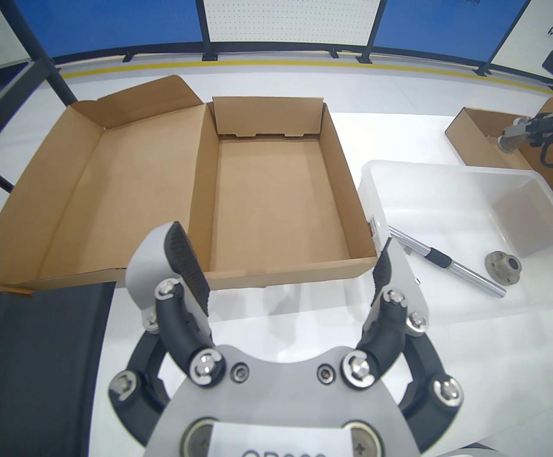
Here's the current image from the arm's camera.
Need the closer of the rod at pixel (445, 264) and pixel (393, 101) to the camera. rod at pixel (445, 264)
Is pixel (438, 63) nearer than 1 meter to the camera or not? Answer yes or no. no
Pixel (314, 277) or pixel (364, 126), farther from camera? pixel (364, 126)
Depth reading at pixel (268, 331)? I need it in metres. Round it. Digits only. 0.26
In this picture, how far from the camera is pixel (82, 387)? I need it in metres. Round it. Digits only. 0.21
